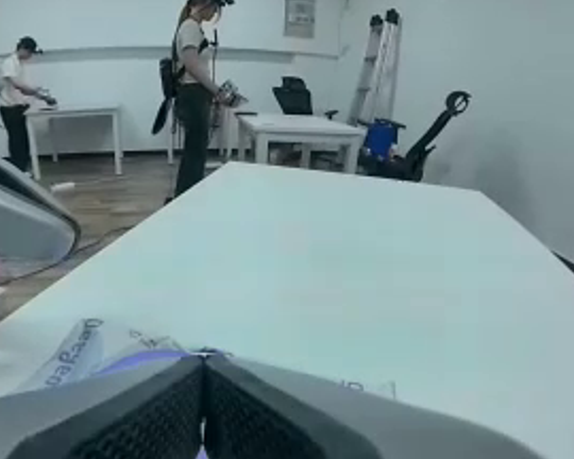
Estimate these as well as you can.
Looking at the spot at pixel (398, 86) and the spot at pixel (132, 245), the camera sits closer to the spot at pixel (132, 245).
Measured from the camera, the spot at pixel (258, 109) is 4346 millimetres away.
Measured point to point, the spot at pixel (132, 245) and the spot at pixel (215, 194) are 227 millimetres apart.
Relative to the camera, the spot at pixel (132, 241) sits at a depth of 370 millimetres.
As the crow flies, the spot at pixel (398, 86) to the spot at pixel (258, 109) is 1890 millimetres.
The distance between the lens and the spot at pixel (215, 194) is 564 millimetres.
